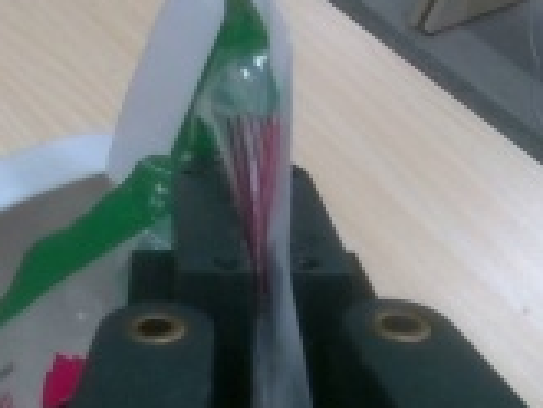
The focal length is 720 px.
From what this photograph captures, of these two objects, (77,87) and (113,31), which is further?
(113,31)

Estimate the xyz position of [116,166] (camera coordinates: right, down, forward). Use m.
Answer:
(-0.026, -0.006, 0.118)

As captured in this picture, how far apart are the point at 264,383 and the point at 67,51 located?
0.383 m

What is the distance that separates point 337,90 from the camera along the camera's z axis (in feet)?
1.577

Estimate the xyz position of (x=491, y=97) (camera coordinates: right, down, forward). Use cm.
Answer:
(51.6, -25.8, 178.7)

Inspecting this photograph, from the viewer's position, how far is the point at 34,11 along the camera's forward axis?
1.447 feet

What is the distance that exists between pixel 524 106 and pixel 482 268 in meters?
1.494

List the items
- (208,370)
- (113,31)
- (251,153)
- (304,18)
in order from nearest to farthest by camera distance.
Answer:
1. (208,370)
2. (251,153)
3. (113,31)
4. (304,18)

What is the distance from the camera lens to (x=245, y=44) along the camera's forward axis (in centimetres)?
10.0

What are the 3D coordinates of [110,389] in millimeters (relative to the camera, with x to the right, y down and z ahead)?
(-14, 16, 61)

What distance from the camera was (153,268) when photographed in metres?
0.086

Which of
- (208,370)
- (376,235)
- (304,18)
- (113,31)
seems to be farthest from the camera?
(304,18)

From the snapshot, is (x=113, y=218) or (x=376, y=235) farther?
(x=376, y=235)

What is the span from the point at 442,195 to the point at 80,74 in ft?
0.740

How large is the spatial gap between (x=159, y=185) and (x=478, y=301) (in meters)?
0.311

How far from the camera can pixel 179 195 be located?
9.6cm

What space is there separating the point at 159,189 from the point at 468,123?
42.1 cm

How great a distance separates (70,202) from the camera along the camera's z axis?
0.116m

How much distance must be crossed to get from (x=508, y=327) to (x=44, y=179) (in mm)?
314

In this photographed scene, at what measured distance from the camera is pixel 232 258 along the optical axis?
0.082 meters

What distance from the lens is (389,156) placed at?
0.449 meters

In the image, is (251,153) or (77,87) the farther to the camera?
(77,87)

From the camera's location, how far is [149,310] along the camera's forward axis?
0.073 meters
